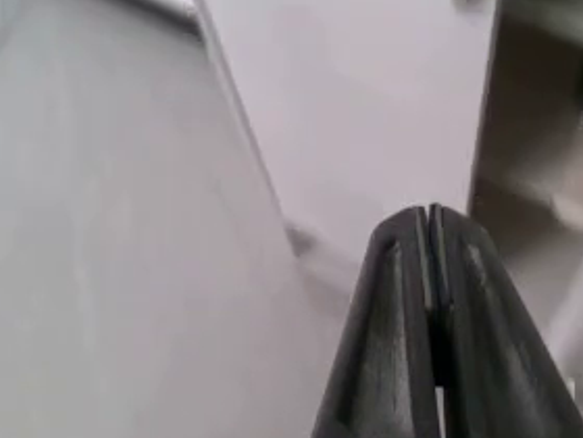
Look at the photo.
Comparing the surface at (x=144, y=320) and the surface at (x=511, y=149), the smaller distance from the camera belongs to the surface at (x=511, y=149).
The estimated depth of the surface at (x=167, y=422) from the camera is 975 millimetres.
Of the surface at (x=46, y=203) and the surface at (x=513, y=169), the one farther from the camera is the surface at (x=46, y=203).
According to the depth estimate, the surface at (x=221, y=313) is 1025 millimetres from the camera.
